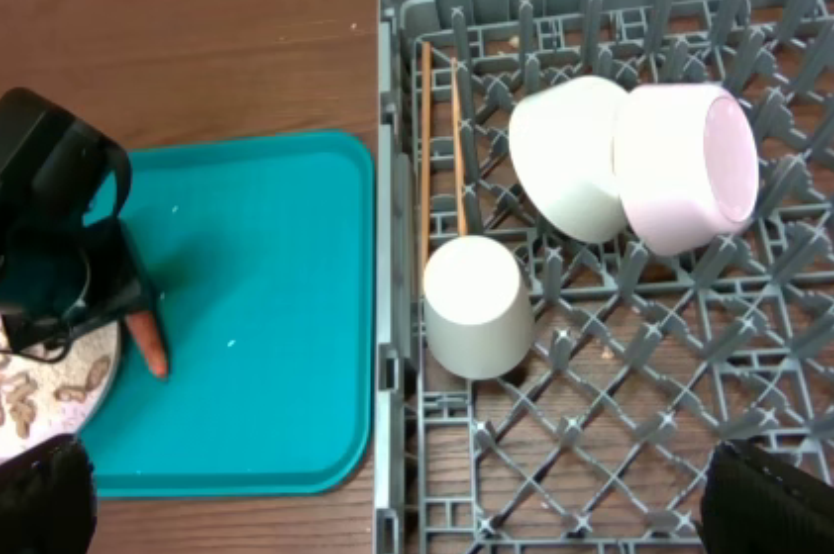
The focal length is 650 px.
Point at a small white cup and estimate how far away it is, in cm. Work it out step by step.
Pixel: (478, 317)
Edges: (424, 307), (529, 307)
Size in the image = 529 - 424 = 105 px
Physical size ~ 6.3 cm
Depth = focal length * physical size / size in the image = 650 * 6.3 / 105 = 39.0 cm
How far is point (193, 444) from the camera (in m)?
0.497
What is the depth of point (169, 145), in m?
0.624
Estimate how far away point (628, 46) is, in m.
0.548
